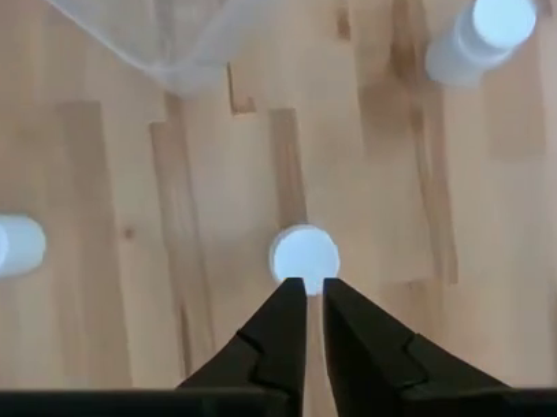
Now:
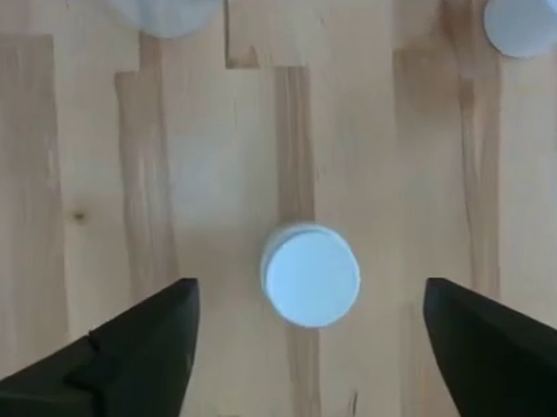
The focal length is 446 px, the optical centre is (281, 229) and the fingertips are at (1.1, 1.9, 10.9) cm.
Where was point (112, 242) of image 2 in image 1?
[155, 252]
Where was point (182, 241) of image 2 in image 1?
[208, 247]
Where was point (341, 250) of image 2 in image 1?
[325, 244]
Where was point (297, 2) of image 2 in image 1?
[282, 60]
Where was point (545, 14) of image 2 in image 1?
[462, 58]
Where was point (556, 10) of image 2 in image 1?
[467, 56]
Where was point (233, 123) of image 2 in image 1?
[240, 155]
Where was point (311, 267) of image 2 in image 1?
[304, 254]
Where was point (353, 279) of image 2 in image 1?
[335, 263]
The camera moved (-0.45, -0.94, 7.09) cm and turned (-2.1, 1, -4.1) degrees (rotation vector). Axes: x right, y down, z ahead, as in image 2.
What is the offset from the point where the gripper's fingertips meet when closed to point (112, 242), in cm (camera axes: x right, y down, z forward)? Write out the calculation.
In image 1: (155, 252)
Lens distortion: small
Corrected for the turn = (155, 252) rotated by (2.1, -1, 4.1) degrees = (146, 226)
Disparity in x = 146 − 112 = 34 px
Pixels from centre = 146 − 281 = -135 px
Depth = (focal length × move right − pixels from centre × move ahead) ÷ disparity = (446 × (-0.45) − (-135) × 7.09) ÷ 34 = (-200.7 − (-957.15)) ÷ 34 = 756.45 ÷ 34 = 22.2 cm
Right of the camera = (x − centre x) × depth ÷ focal length = (112 − 281) × 22.2 ÷ 446 = -8.4 cm
Down from the camera = (y − centre y) × depth ÷ focal length = (242 − 229) × 22.2 ÷ 446 = 0.6 cm
Offset = (right, down, depth) − fingertips = (-8.4, 0.6, 22.2) − (1.1, 1.9, 10.9) = (-9.5, -1.3, 11.3) cm
Would the fingertips close on that exact spot? no
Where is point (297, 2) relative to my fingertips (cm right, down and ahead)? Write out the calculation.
In image 1: (282, 60)
Lens distortion: small
Corrected for the turn = (282, 60) rotated by (2.1, -1, 4.1) degrees = (287, 41)
Disparity in y = 41 − 2 = 39 px
Pixels from centre = 41 − 229 = -188 px
Depth = (focal length × move down − pixels from centre × move ahead) ÷ disparity = (446 × (-0.94) − (-188) × 7.09) ÷ 39 = (-419.24 − (-1332.92)) ÷ 39 = 913.68 ÷ 39 = 23.4 cm
Right of the camera = (x − centre x) × depth ÷ focal length = (297 − 281) × 23.4 ÷ 446 = 0.8 cm
Down from the camera = (y − centre y) × depth ÷ focal length = (2 − 229) × 23.4 ÷ 446 = -11.9 cm
Offset = (right, down, depth) − fingertips = (0.8, -11.9, 23.4) − (1.1, 1.9, 10.9) = (-0.3, -13.8, 12.5) cm
Would the fingertips close on that exact spot? no
